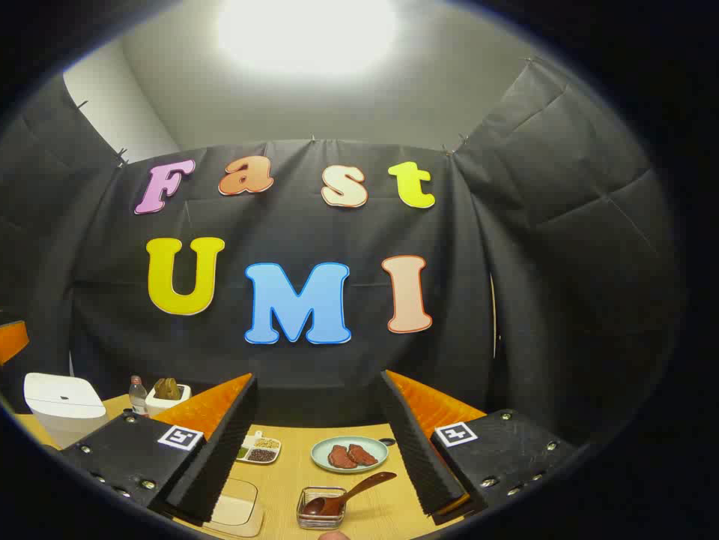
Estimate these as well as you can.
**Question:** When you look at this picture and think about how far things are from the camera, which would you say is nearer, the plate at column 350, row 454 or the point at column 397, row 336?
**Answer:** plate at column 350, row 454

**Question:** How long would a straight line from the point at column 229, row 159 to the point at column 293, row 190 be in meters?
**Answer:** 0.373

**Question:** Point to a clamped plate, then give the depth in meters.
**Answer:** Not visible.

